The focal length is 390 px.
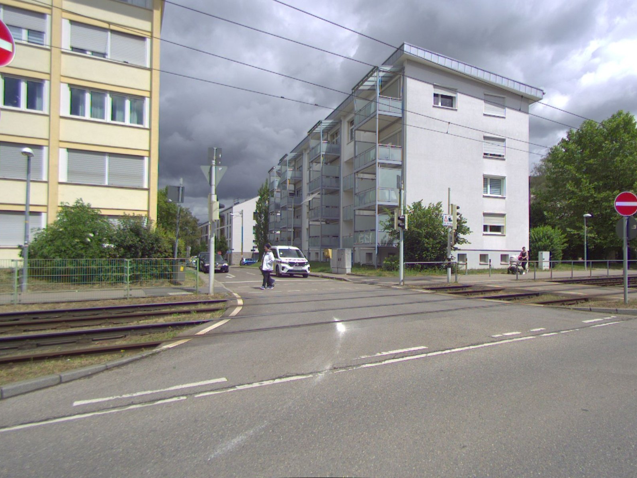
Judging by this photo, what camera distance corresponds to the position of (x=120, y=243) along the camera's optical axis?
13.6 meters

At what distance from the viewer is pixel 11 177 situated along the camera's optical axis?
15750 mm

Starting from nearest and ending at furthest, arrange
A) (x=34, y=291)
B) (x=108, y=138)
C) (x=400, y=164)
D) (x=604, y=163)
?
(x=34, y=291) < (x=108, y=138) < (x=400, y=164) < (x=604, y=163)

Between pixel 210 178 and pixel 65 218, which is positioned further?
pixel 65 218

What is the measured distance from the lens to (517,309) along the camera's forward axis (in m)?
8.81

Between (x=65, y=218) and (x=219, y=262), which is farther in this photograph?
(x=219, y=262)

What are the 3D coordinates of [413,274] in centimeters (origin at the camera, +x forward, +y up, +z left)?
(1929, -170, -472)

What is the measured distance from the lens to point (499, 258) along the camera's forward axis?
92.6ft

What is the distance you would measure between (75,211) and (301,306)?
9.21 metres

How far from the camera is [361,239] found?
1067 inches

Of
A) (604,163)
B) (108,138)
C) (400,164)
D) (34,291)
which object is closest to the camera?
(34,291)

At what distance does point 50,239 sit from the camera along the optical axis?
12978 millimetres

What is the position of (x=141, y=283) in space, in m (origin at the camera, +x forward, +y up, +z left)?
(13.81, -1.48, 6.20)

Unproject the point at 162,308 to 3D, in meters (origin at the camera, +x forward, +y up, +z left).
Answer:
(9.65, -1.63, 3.82)

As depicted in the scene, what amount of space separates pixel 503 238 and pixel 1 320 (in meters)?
28.2

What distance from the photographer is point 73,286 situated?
1256cm

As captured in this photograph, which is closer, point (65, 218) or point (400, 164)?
point (65, 218)

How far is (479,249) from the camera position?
27.4 meters

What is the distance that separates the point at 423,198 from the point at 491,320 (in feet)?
62.7

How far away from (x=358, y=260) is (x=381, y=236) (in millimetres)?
5492

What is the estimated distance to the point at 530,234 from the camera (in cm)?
2939

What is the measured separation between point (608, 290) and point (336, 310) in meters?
10.0

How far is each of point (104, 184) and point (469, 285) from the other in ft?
52.6
